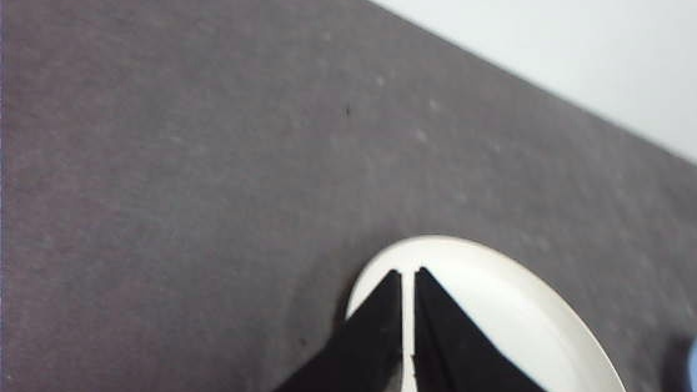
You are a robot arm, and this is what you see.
Compute the depth of the white plate at column 528, row 322 in camera coordinates.
a. 21.2 cm b. 40.2 cm c. 11.1 cm
Answer: b
Relative to the gripper, how far over to the left or right is the white plate at column 528, row 322?
a. 8.4 cm right b. 8.4 cm left
Answer: a
Up or down, going by the wrist camera, to point the end effector at the white plate at column 528, row 322?
a. up b. down
Answer: b
